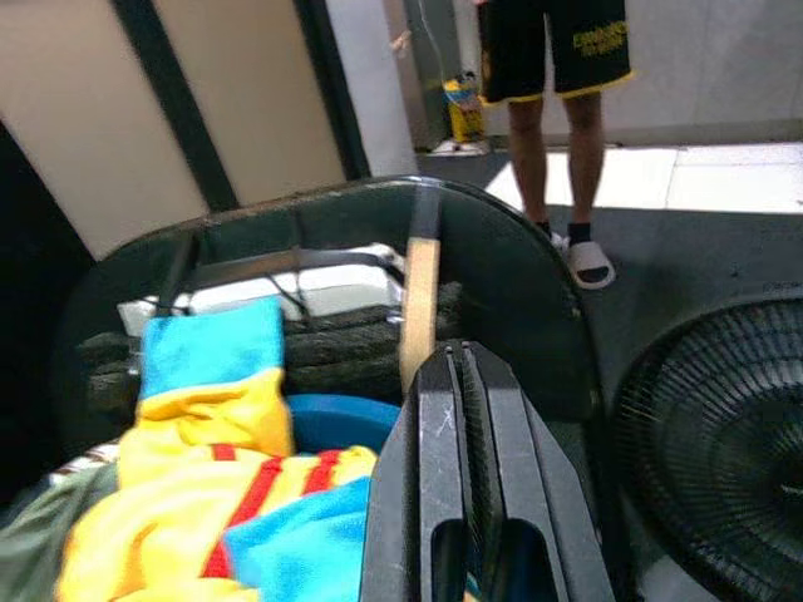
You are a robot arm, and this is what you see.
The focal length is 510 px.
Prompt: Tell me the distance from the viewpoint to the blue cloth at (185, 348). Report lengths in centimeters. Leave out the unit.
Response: 30.8

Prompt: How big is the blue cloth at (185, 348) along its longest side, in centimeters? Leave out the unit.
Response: 8.6

